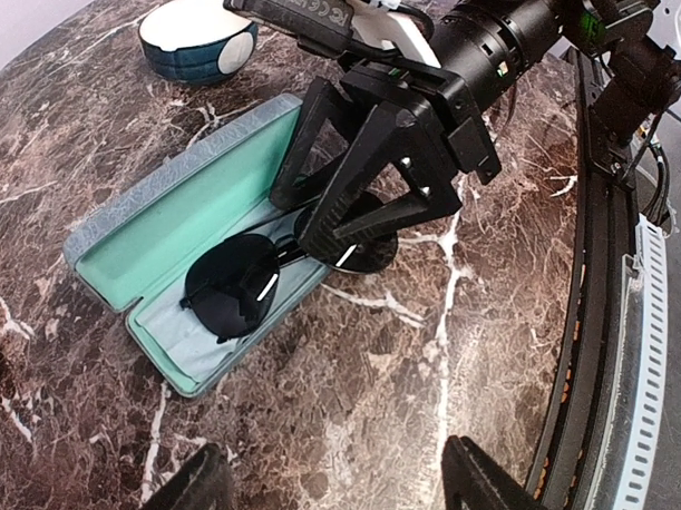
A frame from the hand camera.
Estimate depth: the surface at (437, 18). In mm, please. 450 millimetres.
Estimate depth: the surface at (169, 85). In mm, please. 325 millimetres.
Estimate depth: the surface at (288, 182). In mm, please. 218 millimetres.
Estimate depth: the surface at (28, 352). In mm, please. 196 millimetres.
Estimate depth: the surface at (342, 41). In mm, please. 146 millimetres.
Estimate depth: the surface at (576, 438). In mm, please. 216 millimetres.
